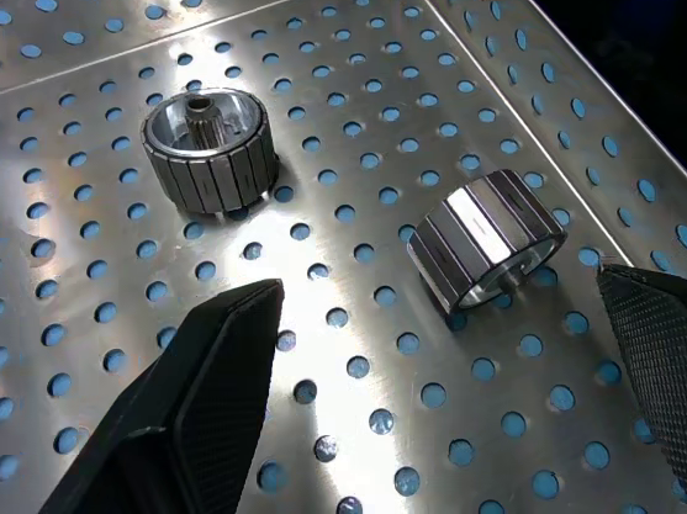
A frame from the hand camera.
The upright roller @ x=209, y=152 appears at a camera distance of 13.8 centimeters.
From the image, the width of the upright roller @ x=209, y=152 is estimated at 3.5 centimeters.
